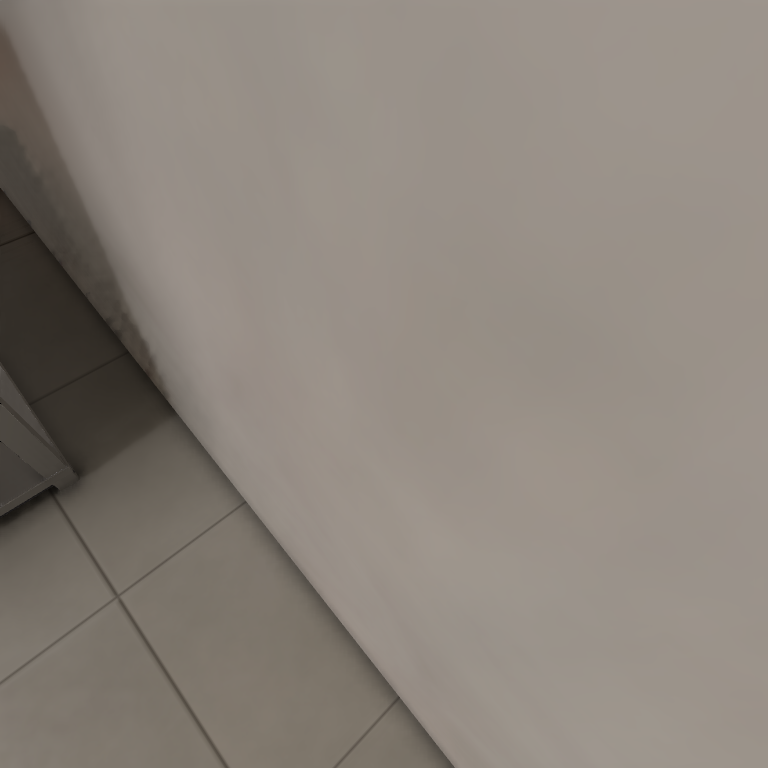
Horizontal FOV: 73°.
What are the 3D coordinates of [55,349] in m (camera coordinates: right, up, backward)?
(-0.676, 0.071, -1.068)

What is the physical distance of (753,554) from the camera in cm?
14.3

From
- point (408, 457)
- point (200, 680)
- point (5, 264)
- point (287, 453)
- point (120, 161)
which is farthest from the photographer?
point (5, 264)

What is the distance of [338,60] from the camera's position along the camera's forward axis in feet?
0.525

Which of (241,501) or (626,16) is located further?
(241,501)

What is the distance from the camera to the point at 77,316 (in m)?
1.114

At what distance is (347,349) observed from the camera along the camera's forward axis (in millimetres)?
269

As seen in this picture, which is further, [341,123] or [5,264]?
[5,264]

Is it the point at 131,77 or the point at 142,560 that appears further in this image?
the point at 142,560

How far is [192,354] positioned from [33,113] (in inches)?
11.28

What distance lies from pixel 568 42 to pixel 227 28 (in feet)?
0.476

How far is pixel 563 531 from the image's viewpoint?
0.209 metres

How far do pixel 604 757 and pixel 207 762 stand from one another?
687 millimetres

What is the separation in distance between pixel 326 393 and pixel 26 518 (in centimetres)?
84.5

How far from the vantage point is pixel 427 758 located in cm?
80.3

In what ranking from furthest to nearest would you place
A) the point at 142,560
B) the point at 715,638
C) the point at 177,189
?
the point at 142,560
the point at 177,189
the point at 715,638

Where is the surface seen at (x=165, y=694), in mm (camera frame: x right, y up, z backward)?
(-336, -478, -798)

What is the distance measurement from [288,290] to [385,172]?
0.127m

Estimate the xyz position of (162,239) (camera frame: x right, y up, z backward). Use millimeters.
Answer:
(-180, 117, -421)

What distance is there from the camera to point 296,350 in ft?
1.073

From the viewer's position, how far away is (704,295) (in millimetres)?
114

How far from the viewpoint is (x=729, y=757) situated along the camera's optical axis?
0.680ft

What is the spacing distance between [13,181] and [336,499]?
98.0 cm
